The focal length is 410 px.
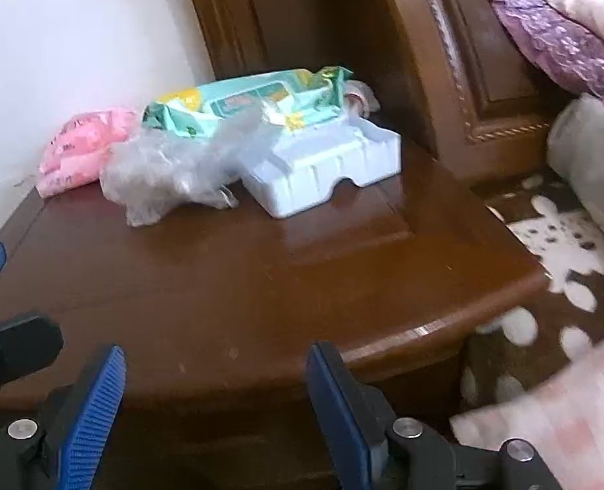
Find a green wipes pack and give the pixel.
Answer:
(251,100)

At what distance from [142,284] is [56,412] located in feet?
0.586

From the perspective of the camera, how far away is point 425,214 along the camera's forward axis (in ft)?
0.857

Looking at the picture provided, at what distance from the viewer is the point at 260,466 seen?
12.24 inches

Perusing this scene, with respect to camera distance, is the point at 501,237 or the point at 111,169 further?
the point at 111,169

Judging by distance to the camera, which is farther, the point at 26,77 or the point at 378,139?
the point at 26,77

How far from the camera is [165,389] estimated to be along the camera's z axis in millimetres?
175

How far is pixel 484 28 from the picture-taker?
0.323m

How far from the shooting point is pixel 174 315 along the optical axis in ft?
0.709

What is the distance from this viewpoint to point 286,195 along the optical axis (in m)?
0.275

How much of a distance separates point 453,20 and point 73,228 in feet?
1.337

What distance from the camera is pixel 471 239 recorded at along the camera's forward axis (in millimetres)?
235

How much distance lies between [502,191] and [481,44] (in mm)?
142

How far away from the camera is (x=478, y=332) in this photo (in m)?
0.276

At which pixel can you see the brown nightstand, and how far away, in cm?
(217, 298), 22.4 cm

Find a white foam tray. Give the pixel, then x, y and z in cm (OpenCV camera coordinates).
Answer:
(322,166), at (1.5, -5.4, 28.1)

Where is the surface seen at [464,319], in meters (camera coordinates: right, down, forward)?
(0.084, 0.036, 0.191)

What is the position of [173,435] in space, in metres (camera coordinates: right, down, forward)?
(-0.087, 0.139, 0.258)

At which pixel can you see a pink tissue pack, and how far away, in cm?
(80, 147), 39.9 cm

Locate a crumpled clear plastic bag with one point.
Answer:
(171, 179)

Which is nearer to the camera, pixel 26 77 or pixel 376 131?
pixel 376 131

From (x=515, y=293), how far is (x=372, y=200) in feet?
0.407
